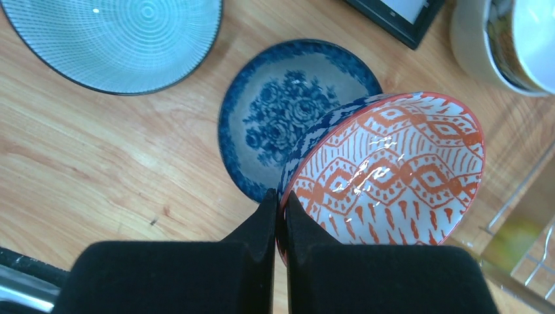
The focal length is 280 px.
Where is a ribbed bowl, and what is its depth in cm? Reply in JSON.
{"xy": [124, 39], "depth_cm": 19.2}
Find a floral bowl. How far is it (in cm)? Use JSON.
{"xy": [281, 118], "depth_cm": 23.1}
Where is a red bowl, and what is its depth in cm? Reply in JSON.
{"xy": [393, 170], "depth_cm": 16.6}
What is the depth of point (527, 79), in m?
0.185
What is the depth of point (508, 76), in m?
0.198
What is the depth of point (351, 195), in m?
0.165
